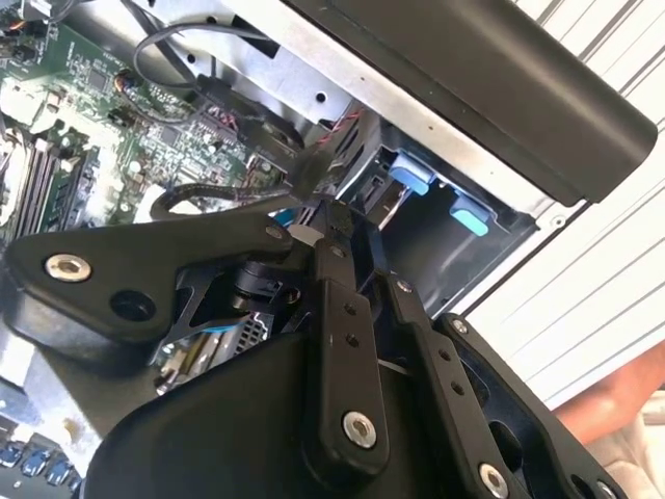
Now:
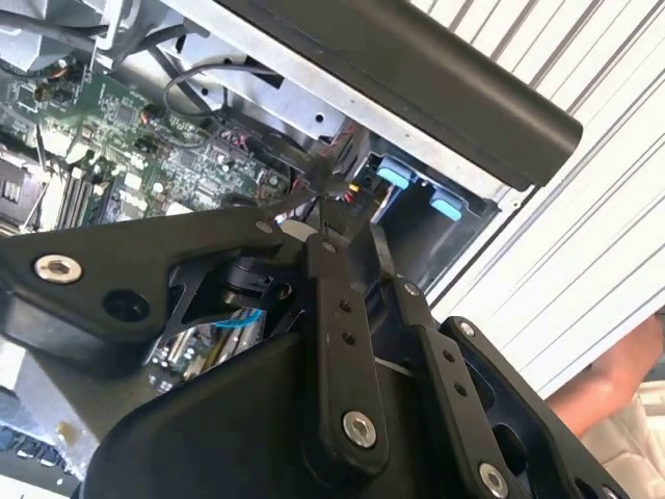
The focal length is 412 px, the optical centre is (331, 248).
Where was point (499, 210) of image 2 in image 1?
[536, 228]
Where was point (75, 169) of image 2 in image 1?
[39, 141]
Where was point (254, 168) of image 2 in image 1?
[244, 151]
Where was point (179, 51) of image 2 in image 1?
[151, 4]
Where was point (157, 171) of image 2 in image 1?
[134, 147]
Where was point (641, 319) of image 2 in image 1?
[660, 339]
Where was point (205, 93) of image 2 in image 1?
[191, 60]
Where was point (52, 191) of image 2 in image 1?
[15, 164]
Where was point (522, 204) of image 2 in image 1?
[566, 222]
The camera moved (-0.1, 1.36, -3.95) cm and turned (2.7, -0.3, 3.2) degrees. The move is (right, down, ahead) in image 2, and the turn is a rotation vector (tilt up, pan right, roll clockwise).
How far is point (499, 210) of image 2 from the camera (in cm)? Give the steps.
Match in image 1: (536, 228)
Lens distortion: small
Corrected for the turn = (536, 228) rotated by (-2.7, 0.3, -3.2) degrees = (537, 236)
Disparity in x = 537 - 499 = 38 px
Pixels from centre = 537 - 331 = 206 px
Depth = (focal length * move right - pixels from centre * move ahead) / disparity = (412 * (-0.1) - 206 * (-3.95)) / 38 = (-41.2 - (-813.7)) / 38 = 772.5 / 38 = 20.3 cm
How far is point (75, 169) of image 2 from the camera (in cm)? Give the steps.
Match in image 1: (39, 141)
Lens distortion: small
Corrected for the turn = (39, 141) rotated by (-2.7, 0.3, -3.2) degrees = (40, 178)
Disparity in x = 40 - 75 = -35 px
Pixels from centre = 40 - 331 = -291 px
Depth = (focal length * move right - pixels from centre * move ahead) / disparity = (412 * (-0.1) - (-291) * (-3.95)) / (-35) = (-41.2 - 1149.45) / (-35) = -1190.65 / (-35) = 34.0 cm
